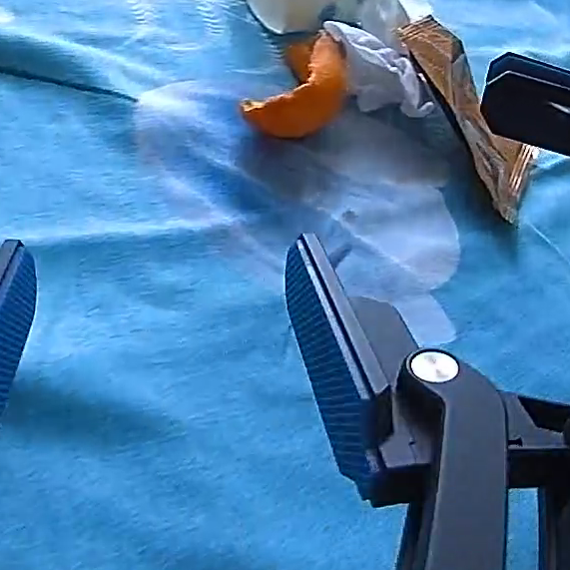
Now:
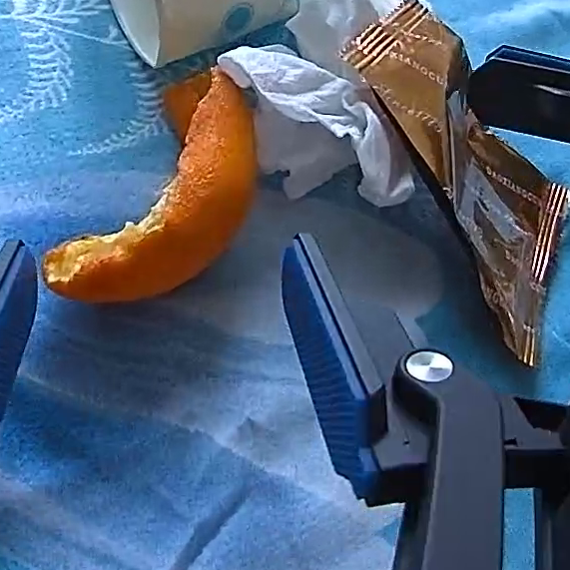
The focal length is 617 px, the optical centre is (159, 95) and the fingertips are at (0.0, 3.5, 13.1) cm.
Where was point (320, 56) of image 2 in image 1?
[378, 35]
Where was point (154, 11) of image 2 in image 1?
[282, 0]
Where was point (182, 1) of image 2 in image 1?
out of view
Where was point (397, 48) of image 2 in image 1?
[423, 36]
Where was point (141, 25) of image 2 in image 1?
[268, 11]
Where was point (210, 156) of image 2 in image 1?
[326, 65]
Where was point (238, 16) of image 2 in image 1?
[329, 10]
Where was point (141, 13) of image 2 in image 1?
[269, 4]
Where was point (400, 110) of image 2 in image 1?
[425, 64]
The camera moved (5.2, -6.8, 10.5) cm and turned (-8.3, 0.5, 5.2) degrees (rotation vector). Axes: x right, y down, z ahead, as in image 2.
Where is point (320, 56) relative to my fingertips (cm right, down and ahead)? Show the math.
Match in image 1: (378, 35)
Lens distortion: small
With the camera's turn undone = (378, 35) rotated by (8.3, -0.5, -5.2) degrees = (367, -77)
Parallax in y = -77 - 56 = -133 px
Pixels from centre = -77 - 95 = -172 px
Depth = (focal length * move down - pixels from centre * move ahead) / parallax = (617 * (-6.8) - (-172) * 10.5) / (-133) = (-4195.6 - (-1806)) / (-133) = -2389.6 / (-133) = 18.0 cm
Right of the camera = (x - centre x) * depth / focal length = (320 - 159) * 18.0 / 617 = 4.7 cm
Down from the camera = (y - centre y) * depth / focal length = (56 - 95) * 18.0 / 617 = -1.1 cm
Offset = (right, down, depth) - fingertips = (4.7, -1.1, 18.0) - (0.0, 3.5, 13.1) = (4.7, -4.6, 4.9) cm
Would the fingertips close on that exact spot? no
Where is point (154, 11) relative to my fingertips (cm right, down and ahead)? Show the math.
Match in image 1: (282, 0)
Lens distortion: small
With the camera's turn undone = (282, 0) rotated by (8.3, -0.5, -5.2) degrees = (267, -105)
Parallax in y = -105 - 11 = -116 px
Pixels from centre = -105 - 95 = -200 px
Depth = (focal length * move down - pixels from centre * move ahead) / parallax = (617 * (-6.8) - (-200) * 10.5) / (-116) = (-4195.6 - (-2100)) / (-116) = -2095.6 / (-116) = 18.1 cm
Right of the camera = (x - centre x) * depth / focal length = (154 - 159) * 18.1 / 617 = -0.1 cm
Down from the camera = (y - centre y) * depth / focal length = (11 - 95) * 18.1 / 617 = -2.5 cm
Offset = (right, down, depth) - fingertips = (-0.1, -2.5, 18.1) - (0.0, 3.5, 13.1) = (-0.1, -6.0, 5.0) cm
Would the fingertips close on that exact spot? no
